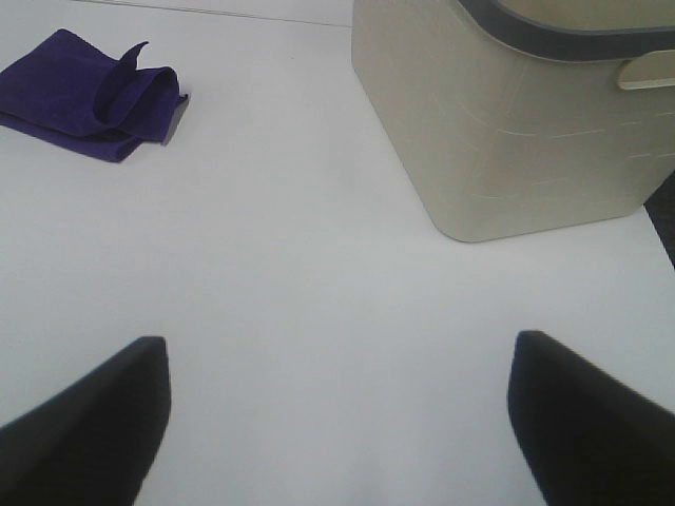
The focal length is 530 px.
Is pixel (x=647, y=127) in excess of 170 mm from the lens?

Yes

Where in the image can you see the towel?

(x=90, y=96)

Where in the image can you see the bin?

(x=506, y=117)

